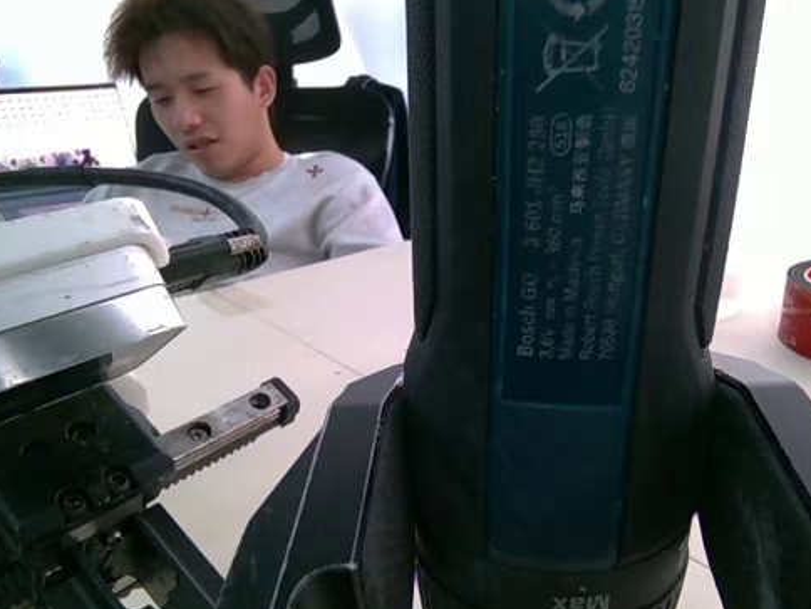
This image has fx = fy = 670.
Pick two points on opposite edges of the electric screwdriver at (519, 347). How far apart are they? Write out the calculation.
Actual size ≈ 3.4 cm
Opposite edges: (410, 346), (708, 349)
Size in the image = √((708 − 410)² + (349 − 346)²) = 298 px
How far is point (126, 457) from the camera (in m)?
0.143
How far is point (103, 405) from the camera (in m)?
0.142
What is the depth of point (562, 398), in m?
0.070
